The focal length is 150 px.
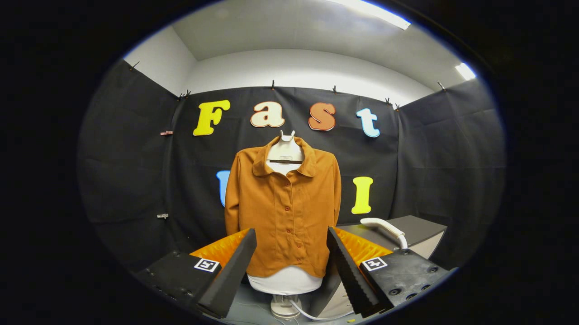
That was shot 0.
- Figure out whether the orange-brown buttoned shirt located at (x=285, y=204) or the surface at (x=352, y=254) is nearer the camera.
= surface at (x=352, y=254)
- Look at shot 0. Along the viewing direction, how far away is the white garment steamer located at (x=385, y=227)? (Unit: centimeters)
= 47.0
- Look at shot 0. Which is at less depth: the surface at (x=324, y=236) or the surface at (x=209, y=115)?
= surface at (x=324, y=236)
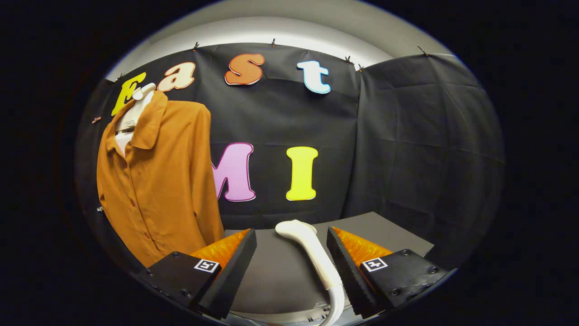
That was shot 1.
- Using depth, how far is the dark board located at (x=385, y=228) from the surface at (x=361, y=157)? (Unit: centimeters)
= 61.4
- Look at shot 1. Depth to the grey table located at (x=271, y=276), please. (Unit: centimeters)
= 21.8
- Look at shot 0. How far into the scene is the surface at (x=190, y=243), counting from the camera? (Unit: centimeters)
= 78.3
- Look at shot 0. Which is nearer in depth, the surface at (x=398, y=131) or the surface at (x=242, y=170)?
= surface at (x=242, y=170)
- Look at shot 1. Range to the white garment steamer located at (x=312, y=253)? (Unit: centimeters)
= 24.1
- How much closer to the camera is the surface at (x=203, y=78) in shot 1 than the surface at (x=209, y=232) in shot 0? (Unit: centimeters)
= 31.6
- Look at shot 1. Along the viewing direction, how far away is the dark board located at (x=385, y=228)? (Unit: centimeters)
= 35.7
